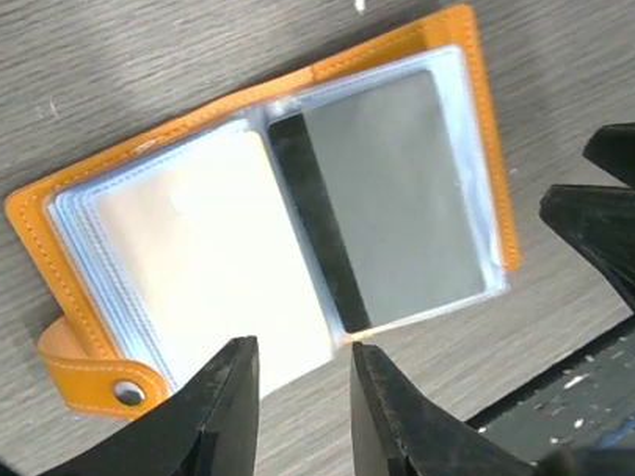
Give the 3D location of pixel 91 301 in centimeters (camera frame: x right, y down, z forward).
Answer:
(-6.6, 1.9, 19.7)

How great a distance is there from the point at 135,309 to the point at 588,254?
5.48 inches

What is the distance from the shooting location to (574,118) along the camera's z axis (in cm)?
28.4

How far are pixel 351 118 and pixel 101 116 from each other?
0.075 meters

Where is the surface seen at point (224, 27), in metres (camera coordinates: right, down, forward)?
(-0.028, -0.064, 0.208)

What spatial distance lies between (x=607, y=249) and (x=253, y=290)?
110mm

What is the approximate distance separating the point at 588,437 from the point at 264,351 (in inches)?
8.63

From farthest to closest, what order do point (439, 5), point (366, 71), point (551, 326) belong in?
1. point (551, 326)
2. point (439, 5)
3. point (366, 71)

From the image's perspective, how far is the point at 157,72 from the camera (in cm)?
20.3

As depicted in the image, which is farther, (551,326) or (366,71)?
(551,326)

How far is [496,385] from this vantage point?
0.314 meters

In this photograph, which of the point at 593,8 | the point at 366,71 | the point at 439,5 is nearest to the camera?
the point at 366,71

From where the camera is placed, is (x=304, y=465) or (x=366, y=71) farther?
(x=304, y=465)

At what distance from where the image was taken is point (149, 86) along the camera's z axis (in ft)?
0.666

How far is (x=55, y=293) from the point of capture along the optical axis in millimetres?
203

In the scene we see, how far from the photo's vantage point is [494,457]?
0.082 m

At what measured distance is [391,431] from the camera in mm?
91

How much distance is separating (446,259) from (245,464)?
13.0cm

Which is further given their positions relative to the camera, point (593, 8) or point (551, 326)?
point (551, 326)

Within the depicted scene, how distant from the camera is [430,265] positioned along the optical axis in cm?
23.4

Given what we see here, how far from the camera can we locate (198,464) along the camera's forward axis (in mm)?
80

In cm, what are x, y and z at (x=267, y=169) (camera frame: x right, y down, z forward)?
(-1.6, -2.1, 21.2)

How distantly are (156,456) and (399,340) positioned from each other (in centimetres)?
20.3
